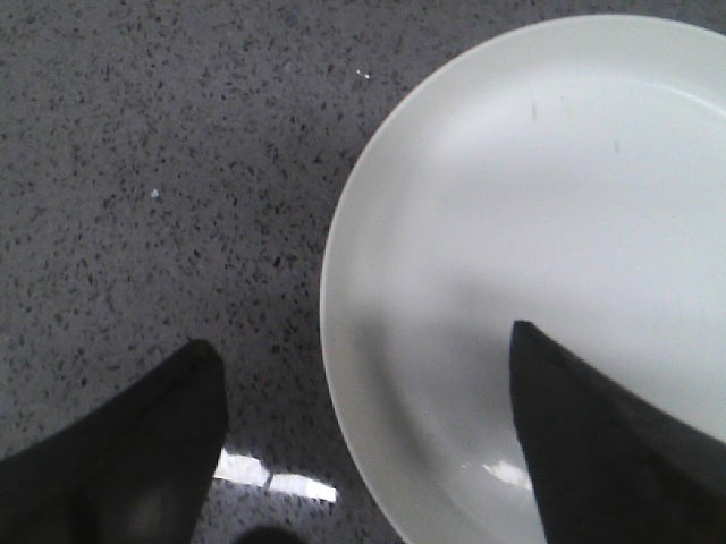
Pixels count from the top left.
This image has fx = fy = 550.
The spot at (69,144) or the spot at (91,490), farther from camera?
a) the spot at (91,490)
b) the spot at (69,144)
b

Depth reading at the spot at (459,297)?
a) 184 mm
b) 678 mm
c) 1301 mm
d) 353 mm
a

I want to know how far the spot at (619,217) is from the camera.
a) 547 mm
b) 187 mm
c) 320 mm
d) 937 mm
b

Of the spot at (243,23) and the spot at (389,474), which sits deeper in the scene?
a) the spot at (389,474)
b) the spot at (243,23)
b

